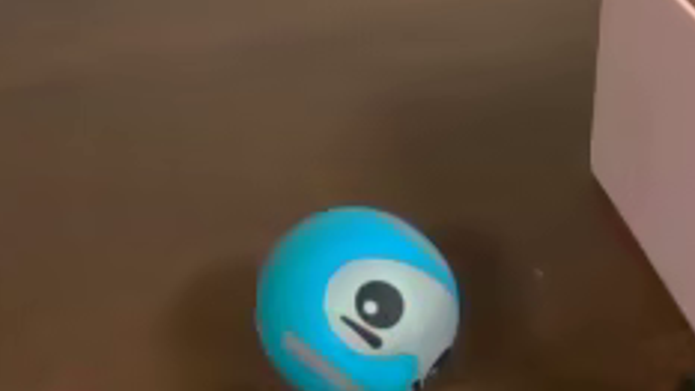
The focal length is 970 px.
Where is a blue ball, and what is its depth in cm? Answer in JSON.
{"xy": [359, 299], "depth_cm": 26.3}
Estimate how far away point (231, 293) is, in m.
0.347
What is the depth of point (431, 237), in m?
0.355
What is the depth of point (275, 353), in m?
0.278
